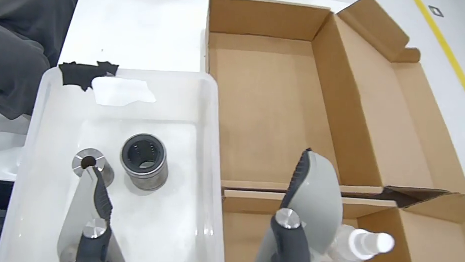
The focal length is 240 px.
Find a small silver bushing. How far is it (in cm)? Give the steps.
Position in the image: (146, 178)
Opposite edges: (122, 164), (166, 160)
Apparent span = sqrt((166 - 122)^2 + (164 - 160)^2) = 44 px
Physical span: about 4.8 cm
Depth = focal length * physical span / apparent span = 240 * 4.8 / 44 = 26.2 cm
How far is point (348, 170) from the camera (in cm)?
33.6
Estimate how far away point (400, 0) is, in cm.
164.5
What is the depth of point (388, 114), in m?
0.361
